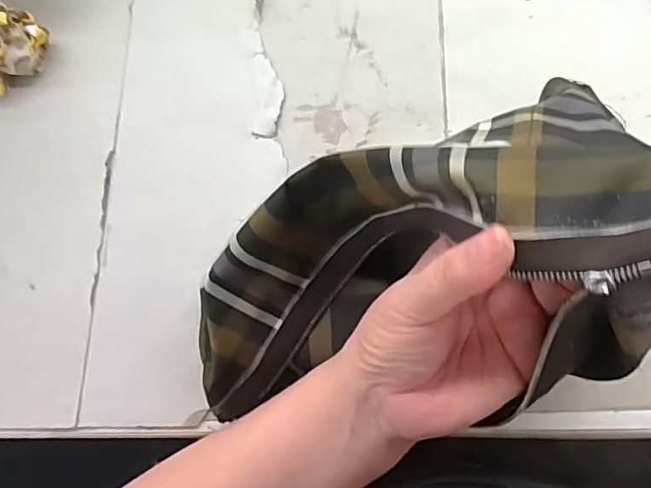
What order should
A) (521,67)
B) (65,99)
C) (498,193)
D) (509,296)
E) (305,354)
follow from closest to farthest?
1. (498,193)
2. (509,296)
3. (305,354)
4. (521,67)
5. (65,99)

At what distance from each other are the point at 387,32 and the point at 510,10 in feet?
0.31

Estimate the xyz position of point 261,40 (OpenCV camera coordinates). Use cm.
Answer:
(-4.6, -15.2, 39.5)

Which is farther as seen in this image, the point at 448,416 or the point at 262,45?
the point at 262,45

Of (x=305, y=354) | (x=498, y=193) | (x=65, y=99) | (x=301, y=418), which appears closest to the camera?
(x=498, y=193)

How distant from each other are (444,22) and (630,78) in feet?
0.46

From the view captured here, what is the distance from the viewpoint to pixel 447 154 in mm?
203

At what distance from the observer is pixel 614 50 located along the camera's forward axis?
36.3 cm

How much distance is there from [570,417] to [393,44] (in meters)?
0.28

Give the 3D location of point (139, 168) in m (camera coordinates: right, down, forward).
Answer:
(-0.126, -0.053, 0.380)

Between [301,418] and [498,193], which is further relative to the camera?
[301,418]

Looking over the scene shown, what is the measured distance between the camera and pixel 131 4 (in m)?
0.41

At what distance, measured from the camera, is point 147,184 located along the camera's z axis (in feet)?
1.24

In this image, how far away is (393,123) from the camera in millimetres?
368

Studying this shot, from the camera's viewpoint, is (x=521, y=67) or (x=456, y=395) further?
(x=521, y=67)

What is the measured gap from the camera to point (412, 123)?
366 mm

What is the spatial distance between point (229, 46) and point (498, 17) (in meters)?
0.20

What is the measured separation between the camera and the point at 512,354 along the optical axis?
0.762 ft

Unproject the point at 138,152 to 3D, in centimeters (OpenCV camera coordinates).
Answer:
(-12.7, -6.4, 38.2)

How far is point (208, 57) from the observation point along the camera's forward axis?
395 mm

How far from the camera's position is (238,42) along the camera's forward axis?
396mm

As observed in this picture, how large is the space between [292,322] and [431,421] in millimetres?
104

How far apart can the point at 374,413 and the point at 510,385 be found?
0.06m
